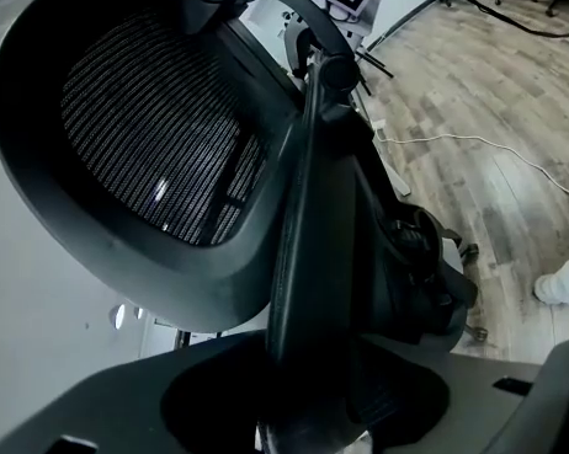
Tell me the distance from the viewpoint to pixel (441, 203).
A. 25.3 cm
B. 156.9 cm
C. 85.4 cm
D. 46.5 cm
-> C. 85.4 cm
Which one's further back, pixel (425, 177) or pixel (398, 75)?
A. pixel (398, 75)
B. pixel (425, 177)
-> A. pixel (398, 75)
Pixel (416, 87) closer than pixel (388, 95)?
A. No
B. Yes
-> B. Yes
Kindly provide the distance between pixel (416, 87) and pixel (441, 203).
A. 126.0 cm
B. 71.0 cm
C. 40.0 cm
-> A. 126.0 cm
